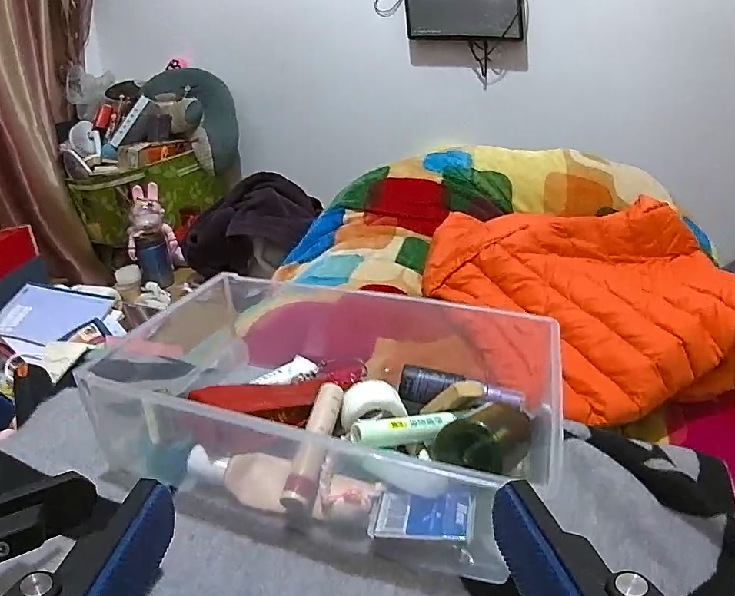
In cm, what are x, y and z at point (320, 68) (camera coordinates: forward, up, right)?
(168.6, 89.5, -16.1)

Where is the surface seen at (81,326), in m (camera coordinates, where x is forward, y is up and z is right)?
(0.800, -0.039, -0.549)

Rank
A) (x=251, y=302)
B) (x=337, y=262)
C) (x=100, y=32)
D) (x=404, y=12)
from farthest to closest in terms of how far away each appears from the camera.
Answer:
(x=100, y=32)
(x=404, y=12)
(x=337, y=262)
(x=251, y=302)

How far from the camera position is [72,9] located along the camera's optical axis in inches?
62.22

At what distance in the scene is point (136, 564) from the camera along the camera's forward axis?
0.072 m

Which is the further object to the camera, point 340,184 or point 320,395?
point 340,184

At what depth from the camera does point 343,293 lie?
0.337 m

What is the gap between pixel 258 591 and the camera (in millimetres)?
189

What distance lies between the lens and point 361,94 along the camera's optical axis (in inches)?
66.80

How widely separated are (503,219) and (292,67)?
138.8cm

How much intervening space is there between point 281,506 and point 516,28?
1.615 metres

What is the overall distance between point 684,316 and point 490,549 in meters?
0.406

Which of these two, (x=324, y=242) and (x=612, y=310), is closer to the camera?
(x=612, y=310)

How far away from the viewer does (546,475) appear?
0.174 m

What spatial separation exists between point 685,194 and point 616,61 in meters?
0.536

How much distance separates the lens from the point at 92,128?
1754 millimetres

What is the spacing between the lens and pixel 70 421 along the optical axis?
0.985ft
